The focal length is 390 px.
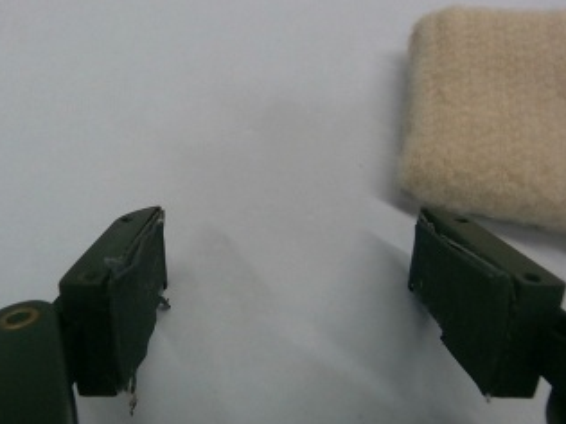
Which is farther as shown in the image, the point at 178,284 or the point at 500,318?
the point at 178,284

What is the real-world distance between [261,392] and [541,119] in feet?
0.354

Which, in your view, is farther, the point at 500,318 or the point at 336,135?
the point at 336,135

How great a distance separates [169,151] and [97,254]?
2.59 inches

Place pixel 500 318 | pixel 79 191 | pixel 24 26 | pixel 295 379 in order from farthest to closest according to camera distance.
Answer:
pixel 24 26
pixel 79 191
pixel 295 379
pixel 500 318

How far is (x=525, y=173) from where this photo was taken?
0.109 metres

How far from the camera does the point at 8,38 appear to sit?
15.0 centimetres

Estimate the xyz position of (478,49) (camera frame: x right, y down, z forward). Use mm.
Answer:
(61, -51, 126)

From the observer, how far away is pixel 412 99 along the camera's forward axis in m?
0.125

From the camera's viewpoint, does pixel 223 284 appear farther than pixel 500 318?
Yes

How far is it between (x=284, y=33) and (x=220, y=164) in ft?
0.226

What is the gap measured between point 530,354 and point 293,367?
0.053m

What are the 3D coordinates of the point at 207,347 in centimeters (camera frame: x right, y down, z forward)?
(-2.0, 3.5, 10.0)

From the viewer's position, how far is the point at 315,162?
0.424 feet

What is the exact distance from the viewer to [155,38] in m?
0.154

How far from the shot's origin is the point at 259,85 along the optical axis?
14.4 centimetres

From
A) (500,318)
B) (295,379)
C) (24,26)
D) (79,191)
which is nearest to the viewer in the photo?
(500,318)

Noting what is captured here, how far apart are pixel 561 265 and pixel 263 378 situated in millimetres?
92

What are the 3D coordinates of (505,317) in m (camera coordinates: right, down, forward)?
(0.036, 0.017, 0.066)

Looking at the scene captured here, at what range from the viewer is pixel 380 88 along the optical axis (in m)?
0.146

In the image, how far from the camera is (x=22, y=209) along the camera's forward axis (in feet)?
0.377

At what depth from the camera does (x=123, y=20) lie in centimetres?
15.9

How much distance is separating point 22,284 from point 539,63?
0.165 meters
